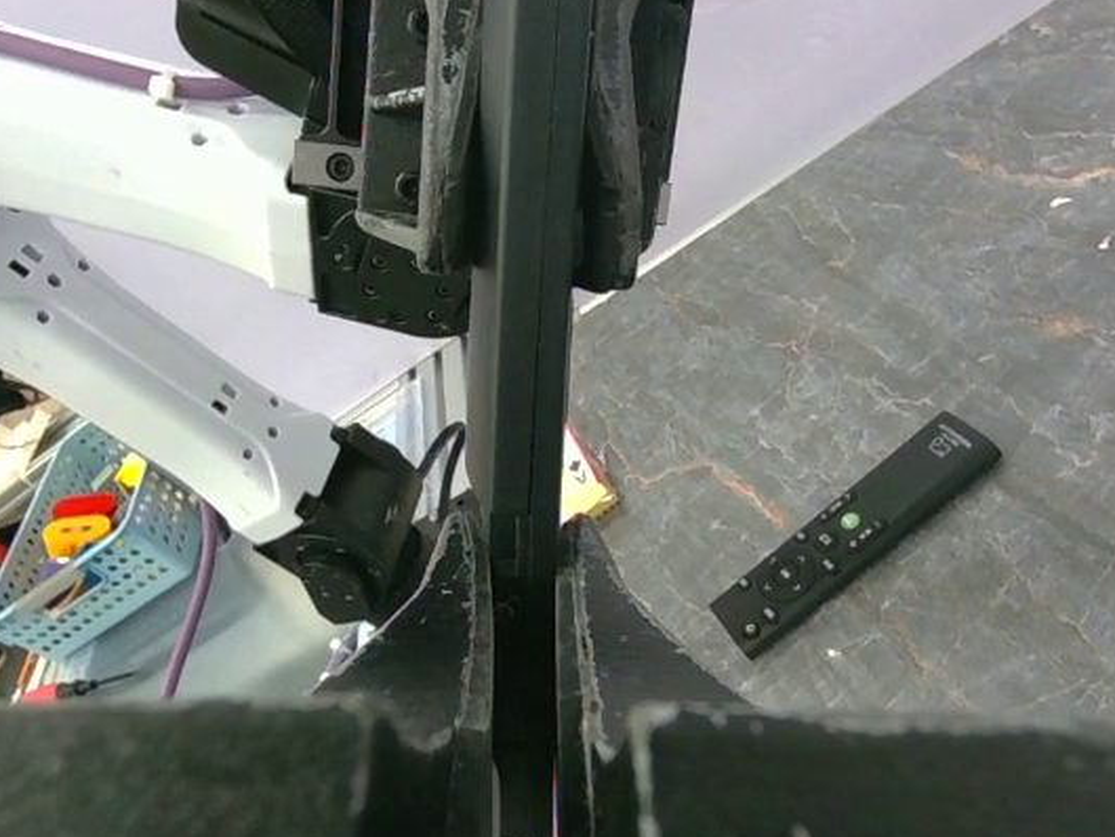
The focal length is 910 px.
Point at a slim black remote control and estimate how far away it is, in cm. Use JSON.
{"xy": [949, 453], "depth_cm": 42.4}
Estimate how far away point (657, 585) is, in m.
0.498
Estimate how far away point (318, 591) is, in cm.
48.8
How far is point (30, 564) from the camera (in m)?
0.903
